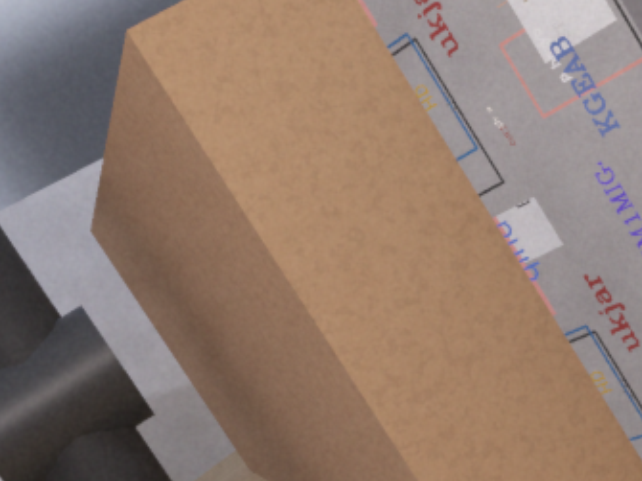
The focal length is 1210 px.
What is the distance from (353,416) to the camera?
0.410 meters

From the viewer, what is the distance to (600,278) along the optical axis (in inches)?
12.25

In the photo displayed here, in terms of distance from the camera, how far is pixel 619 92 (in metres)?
0.285

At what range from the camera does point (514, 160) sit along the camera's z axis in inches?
12.32

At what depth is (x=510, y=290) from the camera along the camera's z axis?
1.268ft

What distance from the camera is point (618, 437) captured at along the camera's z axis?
0.389 m

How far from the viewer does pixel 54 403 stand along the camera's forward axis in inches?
26.38

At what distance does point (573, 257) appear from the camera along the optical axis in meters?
0.314

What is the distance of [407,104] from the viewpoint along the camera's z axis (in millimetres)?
386
